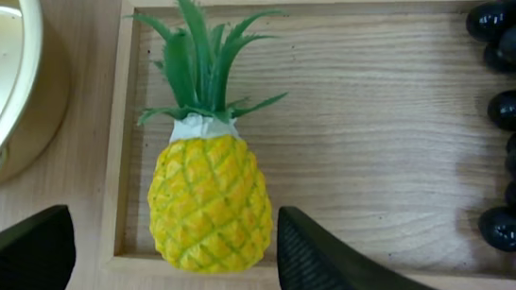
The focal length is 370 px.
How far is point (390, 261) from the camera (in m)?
0.191
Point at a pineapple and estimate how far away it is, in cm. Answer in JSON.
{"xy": [208, 196], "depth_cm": 15.2}
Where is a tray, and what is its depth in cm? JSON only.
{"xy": [380, 143], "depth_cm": 20.3}
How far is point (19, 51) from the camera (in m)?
0.246
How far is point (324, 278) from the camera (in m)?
0.078
